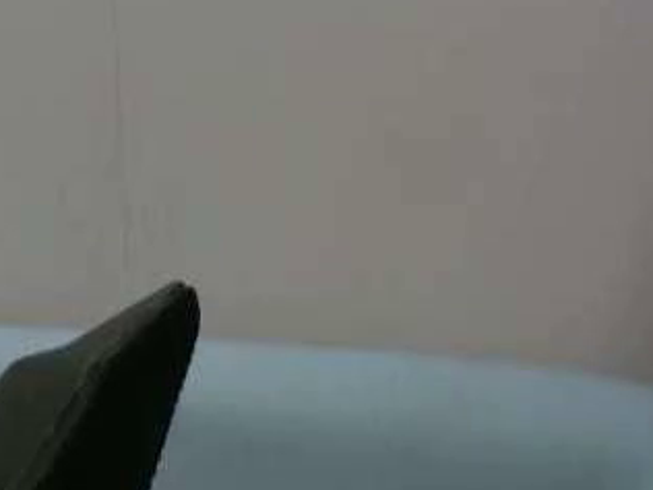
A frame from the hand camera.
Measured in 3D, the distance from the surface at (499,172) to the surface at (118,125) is 16.2 inches.
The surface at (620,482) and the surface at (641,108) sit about 10.3 inches from each other.
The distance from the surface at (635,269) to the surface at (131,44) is 21.6 inches.
